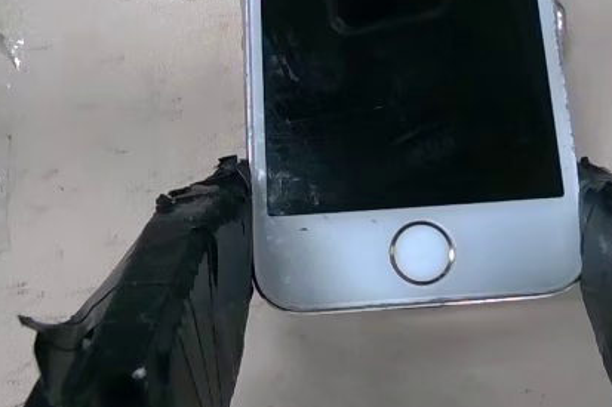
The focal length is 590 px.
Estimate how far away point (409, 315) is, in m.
0.112
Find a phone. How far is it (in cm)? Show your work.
Pixel: (412, 156)
Edges: (247, 52), (555, 35)
Apparent size = √((555 − 247)² + (52 − 35)²) = 308 px
True size ≈ 5.4 cm
Distance = focal length × true size ÷ apparent size = 590 × 5.4 ÷ 308 = 10.3 cm
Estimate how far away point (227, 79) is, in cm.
11.9
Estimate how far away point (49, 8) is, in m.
0.122
